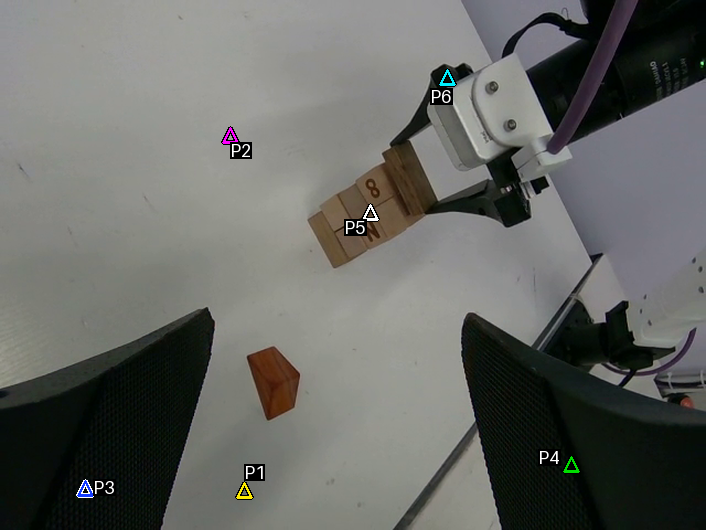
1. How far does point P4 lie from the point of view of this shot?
7.3cm
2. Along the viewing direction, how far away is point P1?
34.9cm
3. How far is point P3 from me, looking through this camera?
8.0cm
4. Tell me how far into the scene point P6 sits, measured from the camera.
26.1cm
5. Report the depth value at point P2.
42.9cm
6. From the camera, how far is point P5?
40.0cm
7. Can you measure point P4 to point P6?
24.1cm
